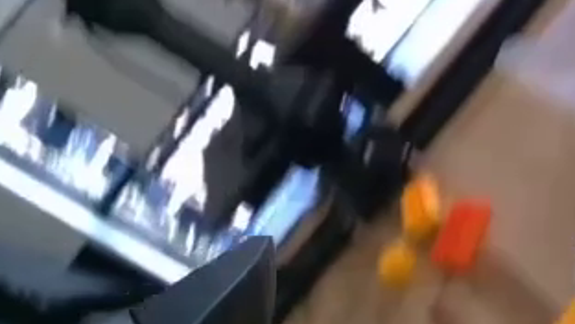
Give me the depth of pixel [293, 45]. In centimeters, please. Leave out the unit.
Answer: 108.3
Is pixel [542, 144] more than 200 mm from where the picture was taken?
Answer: Yes
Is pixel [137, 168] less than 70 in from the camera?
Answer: No
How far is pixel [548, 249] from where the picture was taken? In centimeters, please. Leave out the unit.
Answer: 44.7
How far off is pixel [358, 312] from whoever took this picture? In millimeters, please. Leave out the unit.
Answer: 637
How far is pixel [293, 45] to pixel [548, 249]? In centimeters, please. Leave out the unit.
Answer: 72.0
